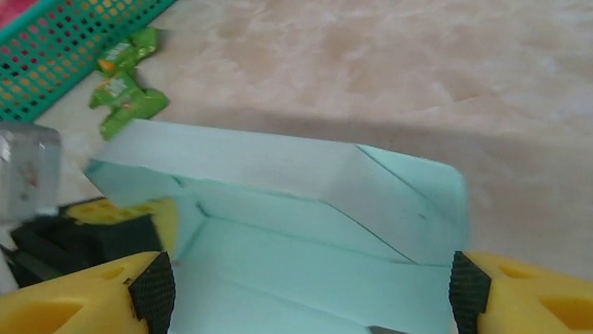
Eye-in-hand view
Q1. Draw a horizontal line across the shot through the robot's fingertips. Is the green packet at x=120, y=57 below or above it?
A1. In the shot, the green packet at x=120, y=57 is above the robot's fingertips.

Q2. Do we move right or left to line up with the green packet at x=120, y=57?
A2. Left, as far as I can tell.

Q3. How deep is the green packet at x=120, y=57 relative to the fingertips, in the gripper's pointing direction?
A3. About 0.370 m, forward only.

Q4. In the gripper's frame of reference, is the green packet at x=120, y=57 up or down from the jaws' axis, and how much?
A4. You'd move 0.070 m down.

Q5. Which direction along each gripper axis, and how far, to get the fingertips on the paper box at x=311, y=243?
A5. Move 0.001 m right, 0.128 m down and 0.147 m forward.

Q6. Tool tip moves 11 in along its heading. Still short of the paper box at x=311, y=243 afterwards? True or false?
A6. false

